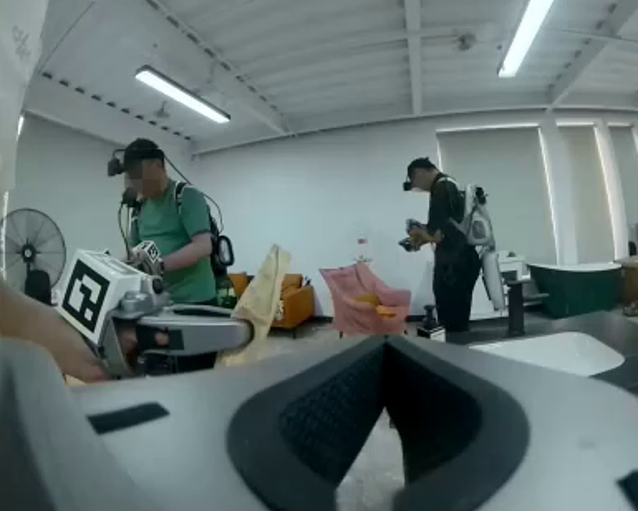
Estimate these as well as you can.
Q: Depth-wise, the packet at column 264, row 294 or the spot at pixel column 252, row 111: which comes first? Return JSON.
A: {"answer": "packet at column 264, row 294"}
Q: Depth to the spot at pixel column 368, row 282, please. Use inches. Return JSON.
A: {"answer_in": 105.9}
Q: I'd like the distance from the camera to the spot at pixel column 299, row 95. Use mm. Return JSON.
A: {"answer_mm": 2770}
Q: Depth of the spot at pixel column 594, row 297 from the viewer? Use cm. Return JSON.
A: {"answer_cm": 172.8}
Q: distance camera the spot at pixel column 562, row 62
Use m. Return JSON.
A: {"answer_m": 1.334}
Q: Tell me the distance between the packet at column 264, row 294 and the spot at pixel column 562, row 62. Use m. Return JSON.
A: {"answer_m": 3.533}
